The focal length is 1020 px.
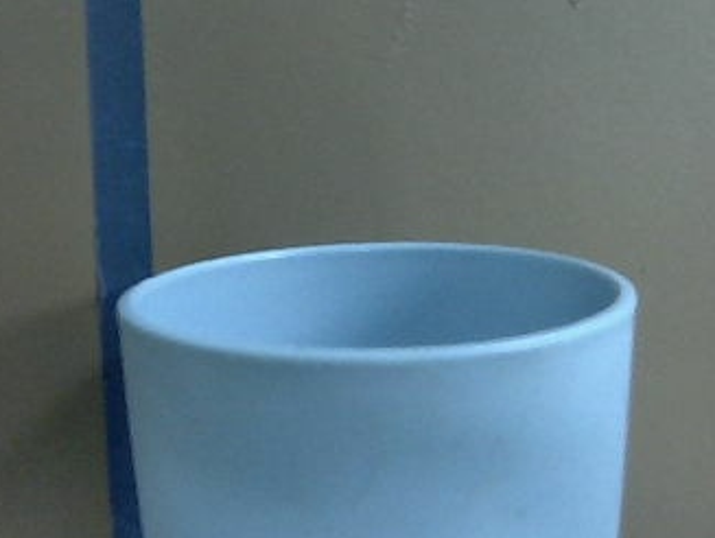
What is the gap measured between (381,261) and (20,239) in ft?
0.214

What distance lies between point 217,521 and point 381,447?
24mm

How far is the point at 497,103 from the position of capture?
0.678 feet

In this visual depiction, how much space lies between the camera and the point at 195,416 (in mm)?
131

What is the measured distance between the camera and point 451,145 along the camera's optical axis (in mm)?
205

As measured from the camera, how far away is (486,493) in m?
0.134

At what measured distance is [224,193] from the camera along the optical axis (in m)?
0.193

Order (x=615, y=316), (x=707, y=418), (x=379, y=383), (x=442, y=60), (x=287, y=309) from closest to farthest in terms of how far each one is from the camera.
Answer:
(x=379, y=383)
(x=615, y=316)
(x=287, y=309)
(x=442, y=60)
(x=707, y=418)

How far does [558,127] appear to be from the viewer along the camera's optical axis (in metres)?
0.211

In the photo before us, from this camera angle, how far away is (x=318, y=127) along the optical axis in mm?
197

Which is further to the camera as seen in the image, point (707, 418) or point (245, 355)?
point (707, 418)

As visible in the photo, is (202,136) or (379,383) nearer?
(379,383)

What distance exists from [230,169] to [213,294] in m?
0.034

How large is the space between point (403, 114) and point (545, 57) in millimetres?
33

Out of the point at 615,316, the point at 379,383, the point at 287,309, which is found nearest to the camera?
the point at 379,383

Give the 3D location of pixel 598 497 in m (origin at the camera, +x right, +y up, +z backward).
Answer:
(0.036, -0.034, -0.152)

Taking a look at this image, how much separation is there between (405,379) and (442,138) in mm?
89

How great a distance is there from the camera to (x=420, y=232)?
205 millimetres

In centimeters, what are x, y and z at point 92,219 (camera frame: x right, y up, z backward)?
(-4.9, 0.9, -18.7)

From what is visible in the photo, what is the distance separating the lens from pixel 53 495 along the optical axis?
0.190 meters

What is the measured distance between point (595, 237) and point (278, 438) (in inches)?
4.37

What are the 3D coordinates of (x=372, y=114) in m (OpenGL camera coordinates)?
(0.003, 0.031, -0.200)

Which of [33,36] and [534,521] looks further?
[33,36]
